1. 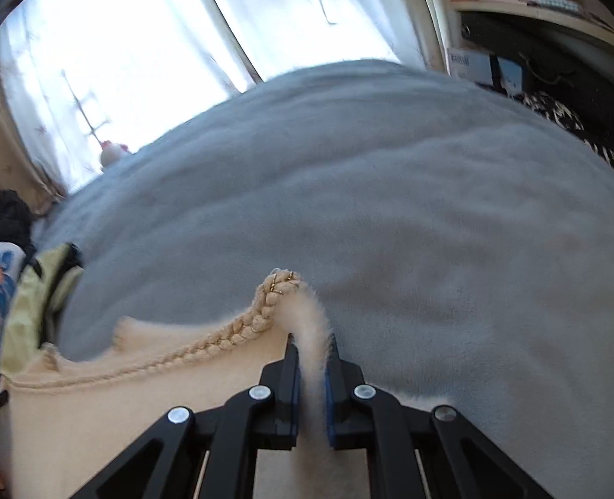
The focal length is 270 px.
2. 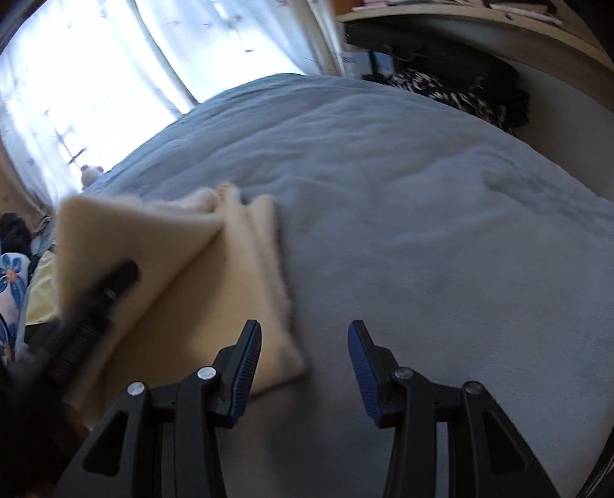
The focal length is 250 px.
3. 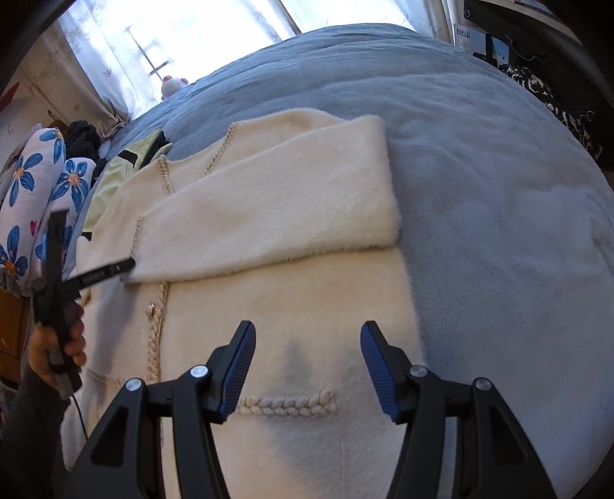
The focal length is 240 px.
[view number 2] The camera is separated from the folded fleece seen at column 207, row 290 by 8.1 inches.
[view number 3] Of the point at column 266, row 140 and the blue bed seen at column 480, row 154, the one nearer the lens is the blue bed seen at column 480, row 154.
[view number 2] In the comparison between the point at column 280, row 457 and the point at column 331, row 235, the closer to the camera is the point at column 280, row 457.
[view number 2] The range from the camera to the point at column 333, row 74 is 41.3 inches.
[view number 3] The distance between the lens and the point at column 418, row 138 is 9.6 inches.
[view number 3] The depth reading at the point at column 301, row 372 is 6.2 inches.
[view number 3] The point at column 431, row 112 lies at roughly 10.2 inches from the camera.
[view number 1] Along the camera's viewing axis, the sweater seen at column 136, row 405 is 5.2 inches out.
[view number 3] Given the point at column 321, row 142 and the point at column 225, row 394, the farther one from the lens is the point at column 321, row 142.
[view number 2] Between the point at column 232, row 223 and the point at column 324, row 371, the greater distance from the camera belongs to the point at column 232, row 223.
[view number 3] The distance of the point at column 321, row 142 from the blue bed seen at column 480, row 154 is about 7.9 inches.
